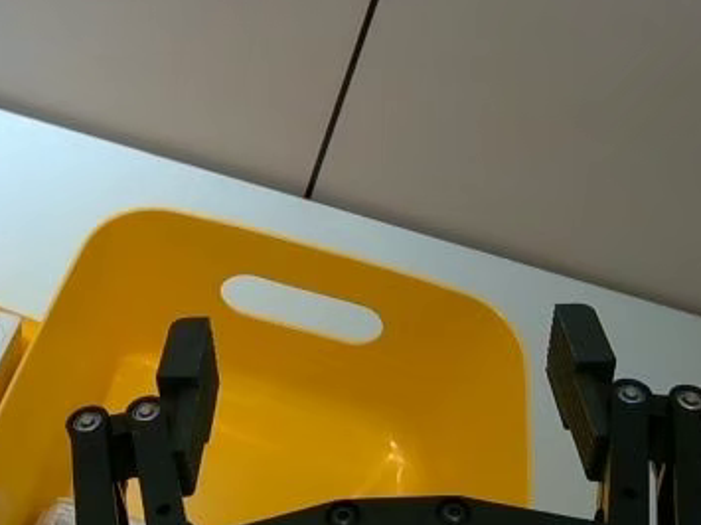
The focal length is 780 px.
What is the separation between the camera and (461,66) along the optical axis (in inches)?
17.33

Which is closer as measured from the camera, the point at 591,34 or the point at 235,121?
the point at 591,34

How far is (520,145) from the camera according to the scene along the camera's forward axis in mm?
484

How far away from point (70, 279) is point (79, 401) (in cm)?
8.0

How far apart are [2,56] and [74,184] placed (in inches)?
3.54

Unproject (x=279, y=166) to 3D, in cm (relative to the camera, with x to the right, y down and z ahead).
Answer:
(-4.8, -6.5, 52.5)

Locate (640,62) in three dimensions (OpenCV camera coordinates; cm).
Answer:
(15.9, -11.0, 42.2)

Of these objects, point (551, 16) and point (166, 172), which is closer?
point (551, 16)

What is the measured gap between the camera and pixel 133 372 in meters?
0.41

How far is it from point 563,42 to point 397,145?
12.4cm

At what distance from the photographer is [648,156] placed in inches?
18.83

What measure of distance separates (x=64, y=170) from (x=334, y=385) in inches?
8.76

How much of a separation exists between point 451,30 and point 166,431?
12.78 inches

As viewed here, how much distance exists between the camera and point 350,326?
0.49 meters

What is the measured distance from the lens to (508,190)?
0.52 meters

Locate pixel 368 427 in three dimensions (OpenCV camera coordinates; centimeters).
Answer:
(1.0, 9.6, 45.1)

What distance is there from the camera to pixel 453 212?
0.54 meters

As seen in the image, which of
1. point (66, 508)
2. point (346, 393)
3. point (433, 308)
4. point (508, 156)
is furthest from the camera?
point (508, 156)

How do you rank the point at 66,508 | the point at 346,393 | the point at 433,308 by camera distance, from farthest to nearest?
1. the point at 346,393
2. the point at 433,308
3. the point at 66,508

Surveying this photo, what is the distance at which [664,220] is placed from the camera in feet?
1.72

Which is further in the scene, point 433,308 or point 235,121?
point 235,121

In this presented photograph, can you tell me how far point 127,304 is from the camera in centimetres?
38.0

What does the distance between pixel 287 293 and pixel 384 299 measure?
0.13 m
